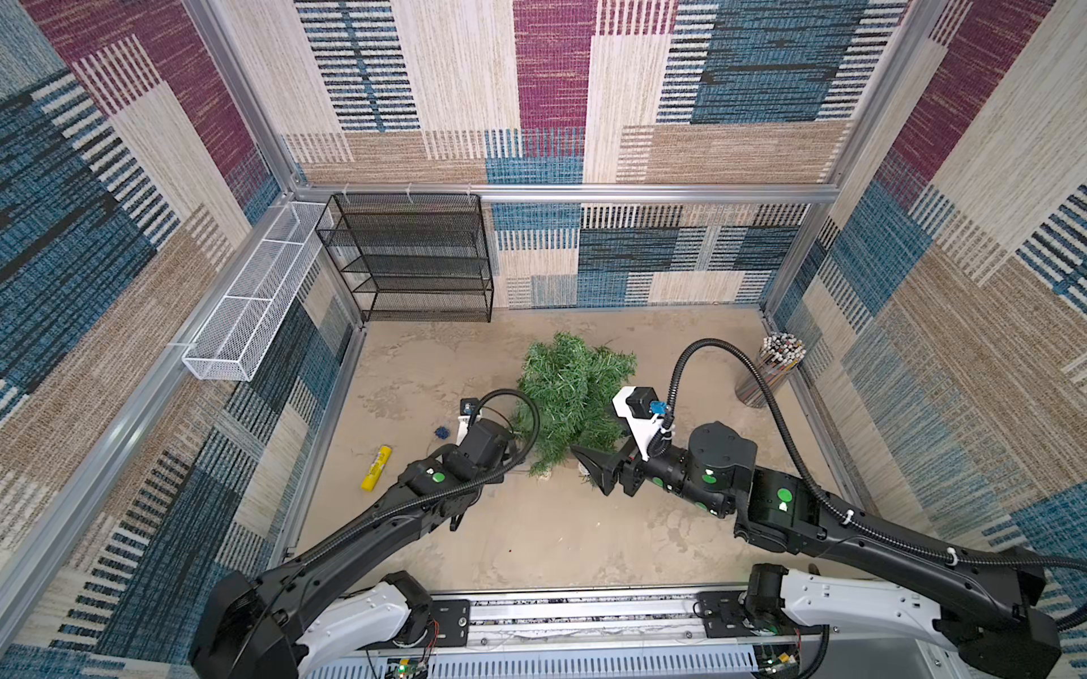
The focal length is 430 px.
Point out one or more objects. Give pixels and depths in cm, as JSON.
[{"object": "black wire shelf rack", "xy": [401, 257], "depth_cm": 113.1}, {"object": "aluminium base rail", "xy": [502, 636], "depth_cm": 73.9}, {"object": "white wire mesh basket", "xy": [230, 347], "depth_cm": 70.9}]
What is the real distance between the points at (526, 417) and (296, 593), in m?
0.378
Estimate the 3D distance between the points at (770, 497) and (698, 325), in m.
0.771
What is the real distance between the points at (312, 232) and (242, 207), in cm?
12.2
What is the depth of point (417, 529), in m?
0.520
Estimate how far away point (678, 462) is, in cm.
53.7
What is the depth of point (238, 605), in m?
0.406
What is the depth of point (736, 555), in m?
0.821
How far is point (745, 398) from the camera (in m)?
1.023
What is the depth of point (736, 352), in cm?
55.6
